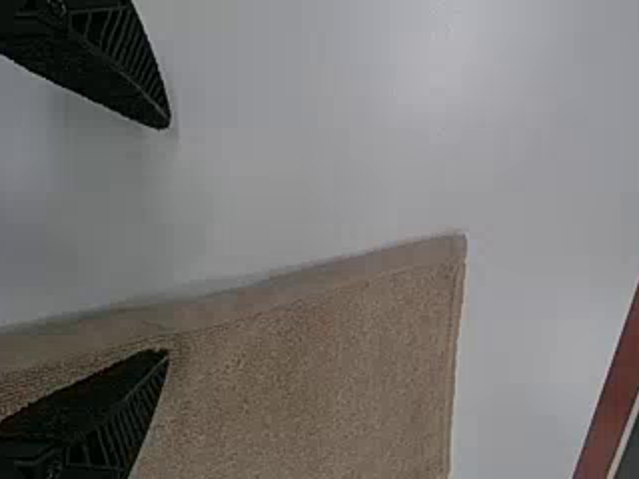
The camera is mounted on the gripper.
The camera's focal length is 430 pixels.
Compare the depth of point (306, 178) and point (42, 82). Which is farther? It would be point (306, 178).
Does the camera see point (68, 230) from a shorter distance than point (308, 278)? yes
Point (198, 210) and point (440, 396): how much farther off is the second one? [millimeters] I'd say 114 millimeters.
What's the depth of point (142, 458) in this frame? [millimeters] Depth: 223 millimeters.
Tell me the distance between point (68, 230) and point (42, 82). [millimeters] About 57 millimeters.
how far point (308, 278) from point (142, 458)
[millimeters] Somewhere around 124 millimeters.
